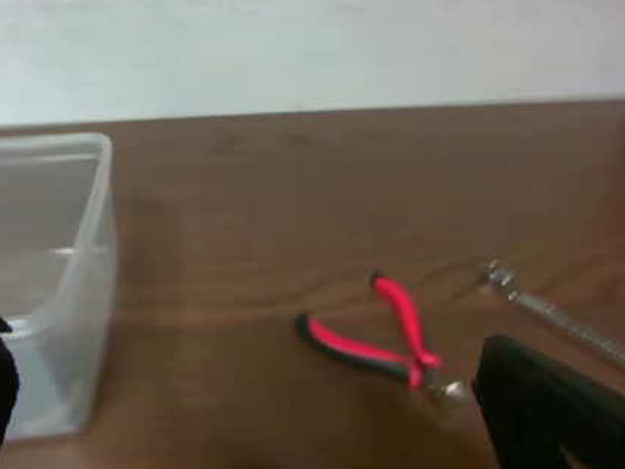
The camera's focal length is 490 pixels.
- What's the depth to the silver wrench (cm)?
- 29.6 centimetres
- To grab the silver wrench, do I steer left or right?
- right
